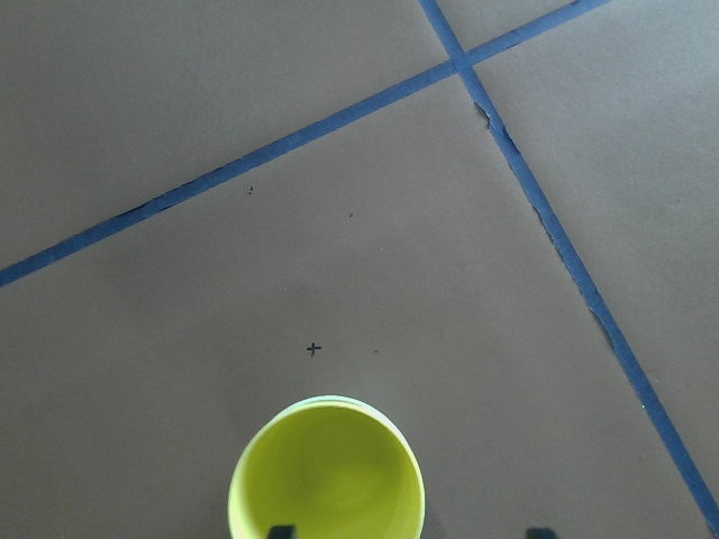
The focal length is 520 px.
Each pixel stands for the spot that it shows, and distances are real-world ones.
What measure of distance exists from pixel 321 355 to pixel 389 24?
8.61 inches

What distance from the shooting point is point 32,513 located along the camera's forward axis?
0.297 m

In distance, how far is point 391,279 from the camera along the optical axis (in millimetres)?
317

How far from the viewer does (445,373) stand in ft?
1.012

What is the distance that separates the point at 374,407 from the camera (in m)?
0.306

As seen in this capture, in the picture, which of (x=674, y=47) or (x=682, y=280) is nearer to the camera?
(x=682, y=280)

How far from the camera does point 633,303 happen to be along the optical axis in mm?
315

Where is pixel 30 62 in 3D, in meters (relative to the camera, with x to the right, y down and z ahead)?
(-0.215, -0.134, 0.337)

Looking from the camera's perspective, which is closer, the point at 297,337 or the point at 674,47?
the point at 297,337

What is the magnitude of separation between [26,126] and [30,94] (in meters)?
0.021

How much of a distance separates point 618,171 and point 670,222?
0.147ft

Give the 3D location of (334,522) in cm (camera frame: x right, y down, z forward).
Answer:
(-1.4, 13.2, 26.8)

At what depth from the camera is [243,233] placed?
32.1cm

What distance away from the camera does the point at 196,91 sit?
1.096ft

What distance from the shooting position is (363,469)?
0.948 ft

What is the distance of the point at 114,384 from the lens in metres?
0.307

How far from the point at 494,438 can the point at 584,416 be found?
0.055 metres

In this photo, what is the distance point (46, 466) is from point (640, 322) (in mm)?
361

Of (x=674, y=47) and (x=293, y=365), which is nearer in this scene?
(x=293, y=365)

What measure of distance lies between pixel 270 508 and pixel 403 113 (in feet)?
0.788

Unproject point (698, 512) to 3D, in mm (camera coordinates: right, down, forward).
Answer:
(194, 141, 297)
